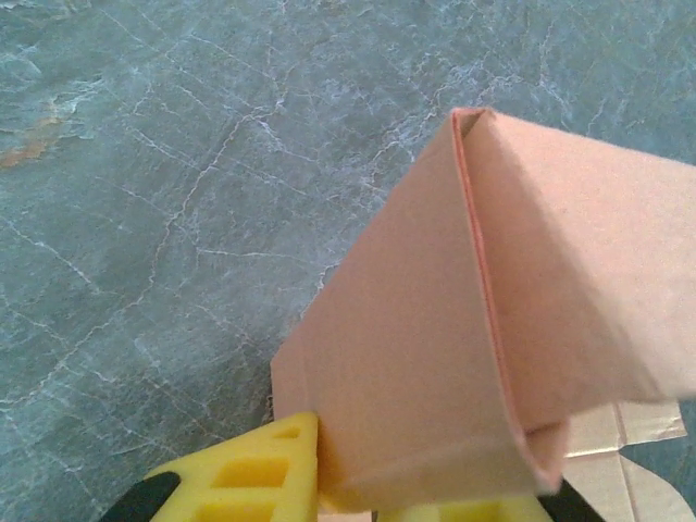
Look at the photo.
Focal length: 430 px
<question>Distance between point column 630, row 107 and point column 127, row 422 please
(in mm) Digits only.</question>
<answer>321</answer>
<question>Of point column 630, row 107 and point column 127, row 422, which one is farther from the camera?</question>
<answer>point column 630, row 107</answer>
<question>Is point column 125, row 204 set back farther from the camera than point column 277, row 188?</question>
<answer>Nope</answer>
<question>Report the depth value at point column 32, row 280. (in mm) Digits only.</question>
<answer>114</answer>
